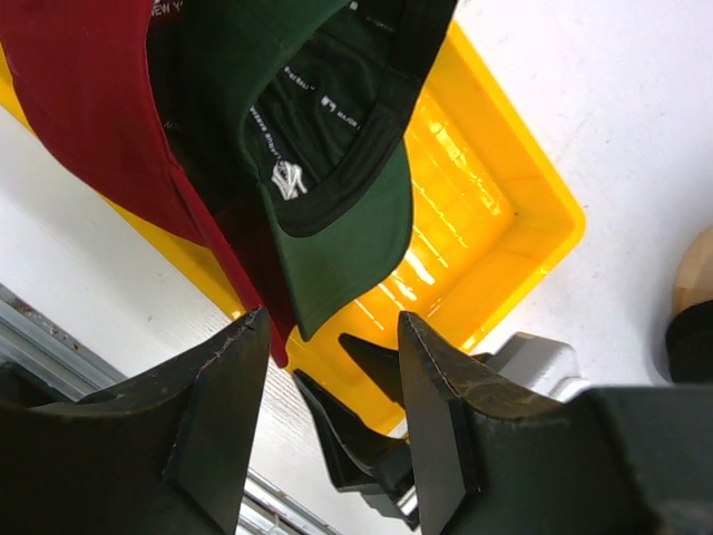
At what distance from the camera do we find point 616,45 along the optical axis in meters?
0.394

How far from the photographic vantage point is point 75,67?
0.553ft

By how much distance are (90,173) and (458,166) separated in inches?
10.89

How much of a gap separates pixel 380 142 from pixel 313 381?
186 millimetres

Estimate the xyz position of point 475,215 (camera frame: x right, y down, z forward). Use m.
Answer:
(0.111, -0.049, 0.384)

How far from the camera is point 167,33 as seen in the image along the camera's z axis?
27.7 cm

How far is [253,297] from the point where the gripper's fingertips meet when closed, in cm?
8.6

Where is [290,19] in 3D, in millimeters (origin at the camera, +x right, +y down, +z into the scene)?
(-24, -103, 177)

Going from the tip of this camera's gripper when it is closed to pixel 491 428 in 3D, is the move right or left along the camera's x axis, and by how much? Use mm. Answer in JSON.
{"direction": "right", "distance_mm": 22}

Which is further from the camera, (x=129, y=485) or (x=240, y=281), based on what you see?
(x=240, y=281)

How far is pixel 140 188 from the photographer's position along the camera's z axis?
0.656ft

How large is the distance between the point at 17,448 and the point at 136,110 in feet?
0.513

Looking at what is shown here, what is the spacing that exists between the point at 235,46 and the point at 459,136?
231 millimetres

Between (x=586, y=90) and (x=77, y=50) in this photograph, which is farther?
(x=586, y=90)

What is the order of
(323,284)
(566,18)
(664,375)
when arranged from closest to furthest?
1. (323,284)
2. (566,18)
3. (664,375)

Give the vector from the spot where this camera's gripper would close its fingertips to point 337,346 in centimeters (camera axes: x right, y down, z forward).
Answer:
(-0.4, 4.6, 22.3)

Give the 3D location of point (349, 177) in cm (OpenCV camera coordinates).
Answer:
(0.1, -7.3, 33.8)

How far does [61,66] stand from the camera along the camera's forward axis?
171mm

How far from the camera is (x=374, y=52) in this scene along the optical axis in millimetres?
324

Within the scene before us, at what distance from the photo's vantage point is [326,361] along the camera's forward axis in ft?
1.220

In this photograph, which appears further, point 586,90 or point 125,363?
point 586,90

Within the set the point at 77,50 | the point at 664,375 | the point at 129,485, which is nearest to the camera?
the point at 129,485

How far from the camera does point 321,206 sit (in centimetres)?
32.9

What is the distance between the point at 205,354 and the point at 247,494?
330 millimetres

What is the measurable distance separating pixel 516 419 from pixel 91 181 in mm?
228

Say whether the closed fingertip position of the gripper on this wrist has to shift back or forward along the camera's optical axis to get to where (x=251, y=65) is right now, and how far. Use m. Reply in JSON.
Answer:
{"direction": "forward", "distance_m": 0.033}

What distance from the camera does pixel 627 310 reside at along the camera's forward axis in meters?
0.447
